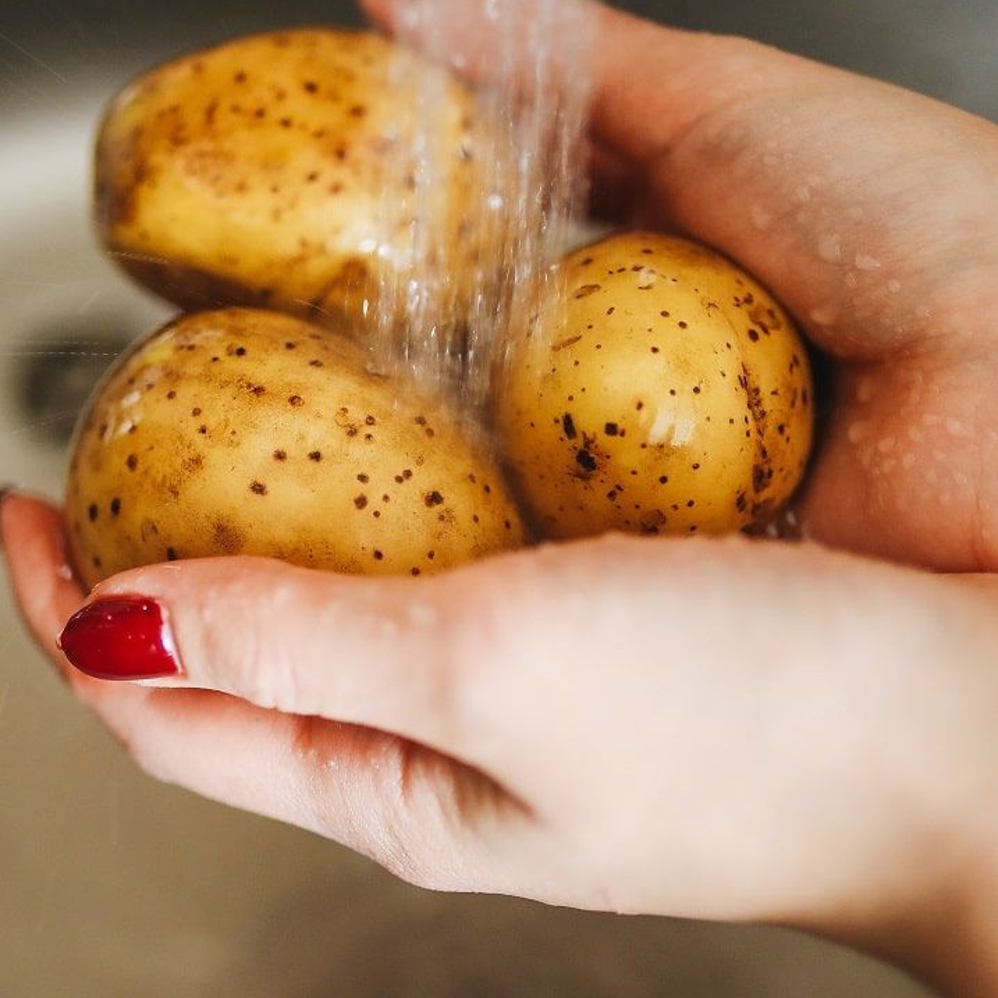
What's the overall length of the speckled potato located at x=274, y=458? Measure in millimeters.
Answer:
Looks like 68 millimeters.
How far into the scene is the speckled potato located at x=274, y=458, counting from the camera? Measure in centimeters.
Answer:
Somewhere near 28.3 centimeters.
